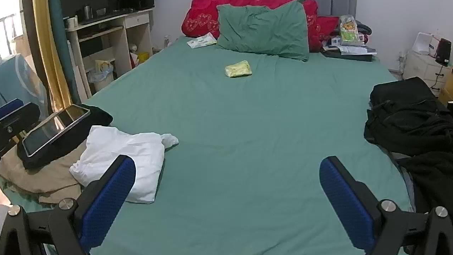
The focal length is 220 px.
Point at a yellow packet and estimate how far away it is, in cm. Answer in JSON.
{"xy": [238, 69], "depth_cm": 100.2}
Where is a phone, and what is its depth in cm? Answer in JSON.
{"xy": [62, 121], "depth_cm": 52.8}
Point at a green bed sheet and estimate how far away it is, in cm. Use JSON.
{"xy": [242, 237], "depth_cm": 34.6}
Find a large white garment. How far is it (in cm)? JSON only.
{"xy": [106, 143], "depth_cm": 49.0}
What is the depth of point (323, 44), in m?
1.329
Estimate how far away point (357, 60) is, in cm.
118.7
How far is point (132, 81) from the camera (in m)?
0.999
